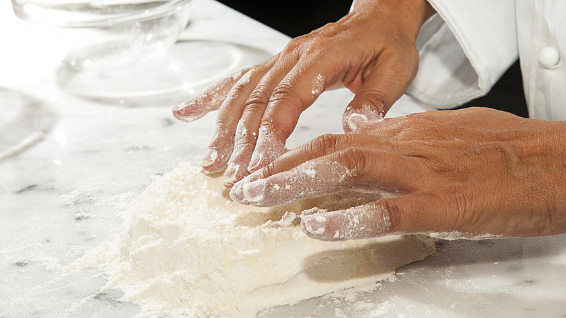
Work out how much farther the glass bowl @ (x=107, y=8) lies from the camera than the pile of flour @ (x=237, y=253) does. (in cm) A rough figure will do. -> 27
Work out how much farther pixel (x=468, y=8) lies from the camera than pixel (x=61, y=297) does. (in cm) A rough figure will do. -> 16
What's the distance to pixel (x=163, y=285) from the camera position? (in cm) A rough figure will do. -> 46
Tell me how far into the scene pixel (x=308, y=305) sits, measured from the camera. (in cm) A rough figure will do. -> 45
